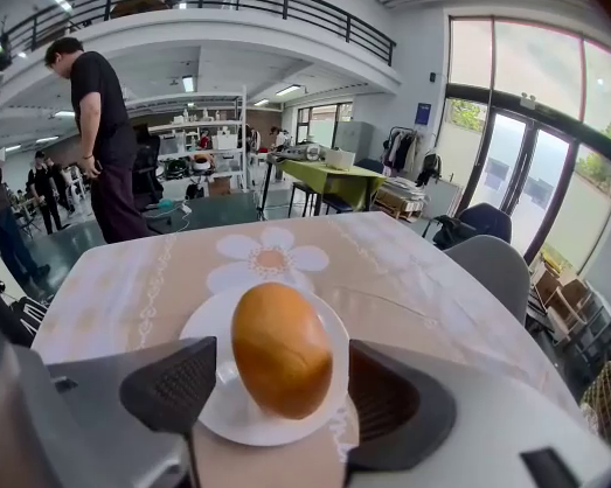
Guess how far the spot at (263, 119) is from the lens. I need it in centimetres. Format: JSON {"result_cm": 552.2}
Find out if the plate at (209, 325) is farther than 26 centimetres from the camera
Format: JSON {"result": false}
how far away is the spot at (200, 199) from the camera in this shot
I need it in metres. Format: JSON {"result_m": 2.556}
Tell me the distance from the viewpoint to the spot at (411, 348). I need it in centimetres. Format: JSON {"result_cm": 15.2}
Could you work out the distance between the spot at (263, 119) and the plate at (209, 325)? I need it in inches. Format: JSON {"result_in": 282.5}
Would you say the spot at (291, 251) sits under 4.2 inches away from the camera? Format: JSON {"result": false}
